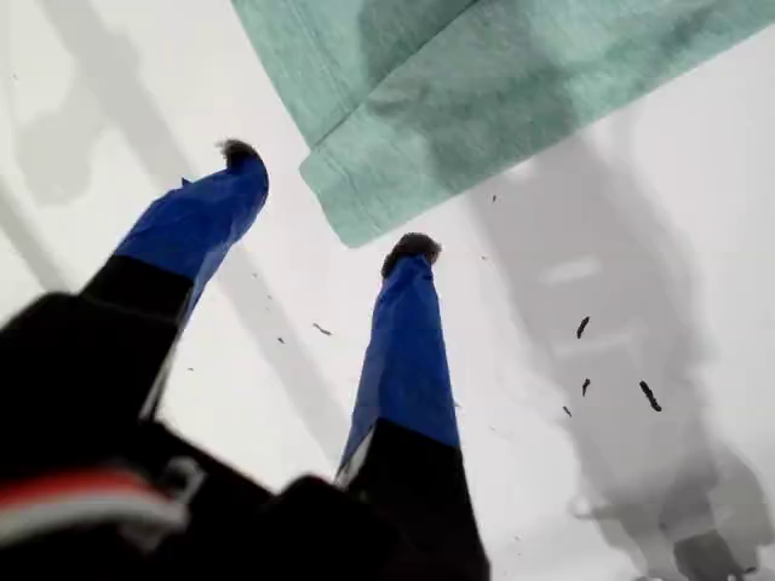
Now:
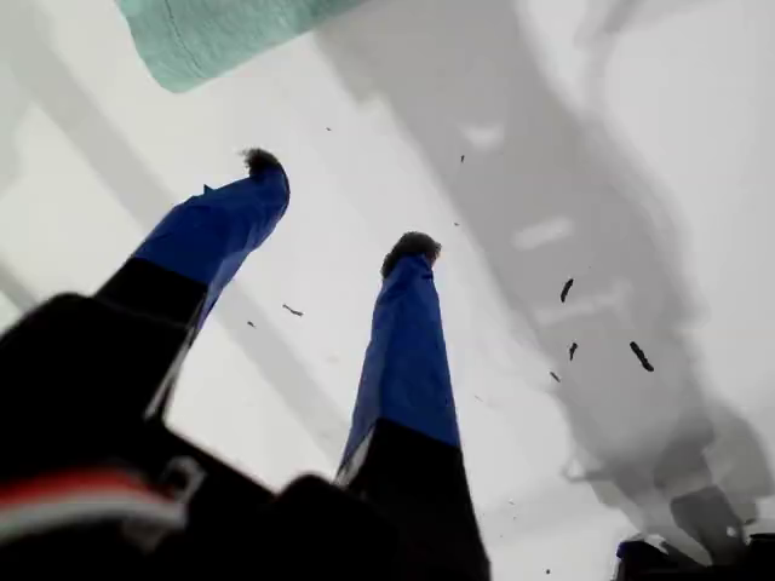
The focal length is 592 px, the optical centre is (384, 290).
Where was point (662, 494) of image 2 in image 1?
[666, 536]
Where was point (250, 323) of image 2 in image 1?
[279, 339]
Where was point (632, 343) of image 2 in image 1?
[642, 382]
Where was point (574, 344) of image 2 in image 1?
[587, 380]
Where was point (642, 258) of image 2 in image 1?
[657, 301]
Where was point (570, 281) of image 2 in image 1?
[587, 318]
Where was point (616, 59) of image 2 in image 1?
[642, 119]
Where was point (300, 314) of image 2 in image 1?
[329, 333]
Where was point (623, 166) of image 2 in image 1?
[643, 214]
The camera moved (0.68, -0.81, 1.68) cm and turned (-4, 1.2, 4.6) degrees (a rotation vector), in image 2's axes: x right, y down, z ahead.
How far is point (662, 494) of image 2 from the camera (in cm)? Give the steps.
Same point in image 1: (666, 536)
Lens distortion: small
Without the rotation = (666, 536) rotated by (4, -1.2, -4.6) degrees = (661, 465)
Shift in y = 465 - 494 = -29 px
Pixels from centre = 465 - 290 = 175 px
Depth = (focal length × move down - pixels from centre × move ahead) / shift = (592 × (-0.81) - 175 × 1.68) / (-29) = (-479.52 - 294) / (-29) = -773.52 / (-29) = 26.7 cm
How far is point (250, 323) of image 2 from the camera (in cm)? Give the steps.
Same point in image 1: (279, 339)
Lens distortion: small
Without the rotation = (279, 339) rotated by (4, -1.2, -4.6) degrees = (269, 306)
Shift in x = 269 - 250 = 19 px
Pixels from centre = 269 - 384 = -115 px
Depth = (focal length × move right - pixels from centre × move ahead) / shift = (592 × 0.68 - (-115) × 1.68) / 19 = (402.56 - (-193.2)) / 19 = 595.76 / 19 = 31.4 cm
